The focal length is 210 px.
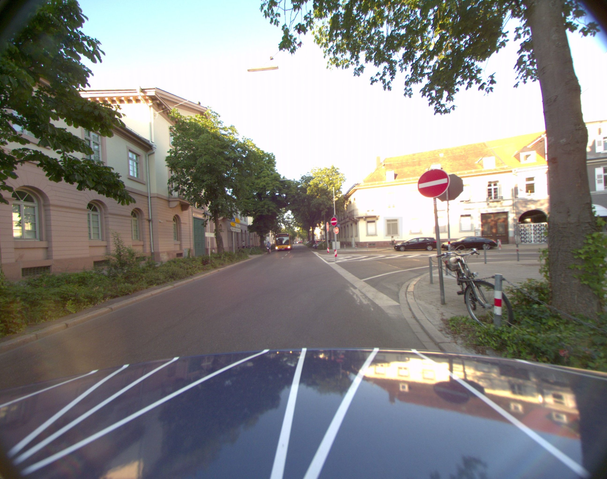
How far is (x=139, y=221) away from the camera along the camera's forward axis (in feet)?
53.0

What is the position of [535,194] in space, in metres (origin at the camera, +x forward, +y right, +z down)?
(23.14, 25.04, -5.16)

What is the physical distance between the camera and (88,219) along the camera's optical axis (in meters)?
12.5

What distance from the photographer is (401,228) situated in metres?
27.6

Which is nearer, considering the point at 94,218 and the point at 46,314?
the point at 46,314

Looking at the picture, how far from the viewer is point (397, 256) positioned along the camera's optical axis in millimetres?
17677

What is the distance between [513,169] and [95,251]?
3740 cm

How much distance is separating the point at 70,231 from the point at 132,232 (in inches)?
186

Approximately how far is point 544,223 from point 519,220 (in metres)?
2.20

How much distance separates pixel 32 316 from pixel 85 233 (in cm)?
1003

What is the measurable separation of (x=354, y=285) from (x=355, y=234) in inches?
1004

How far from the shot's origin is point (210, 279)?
34.6 feet

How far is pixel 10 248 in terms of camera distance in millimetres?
8707

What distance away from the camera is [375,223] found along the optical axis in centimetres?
2897

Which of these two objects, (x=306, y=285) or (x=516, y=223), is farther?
(x=516, y=223)

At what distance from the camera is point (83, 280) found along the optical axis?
7.22m

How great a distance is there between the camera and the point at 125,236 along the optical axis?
14.4 m

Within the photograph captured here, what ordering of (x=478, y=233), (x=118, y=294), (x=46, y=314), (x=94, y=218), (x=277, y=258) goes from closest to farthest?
(x=46, y=314) → (x=118, y=294) → (x=94, y=218) → (x=277, y=258) → (x=478, y=233)

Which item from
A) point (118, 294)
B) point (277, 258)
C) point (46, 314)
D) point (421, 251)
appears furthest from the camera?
point (421, 251)

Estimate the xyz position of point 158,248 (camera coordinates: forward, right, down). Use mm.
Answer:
(16952, -11597, 567)

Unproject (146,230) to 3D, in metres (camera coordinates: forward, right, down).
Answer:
(16.41, -12.21, -0.89)

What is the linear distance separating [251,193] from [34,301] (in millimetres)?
26921

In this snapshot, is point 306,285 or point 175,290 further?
point 175,290
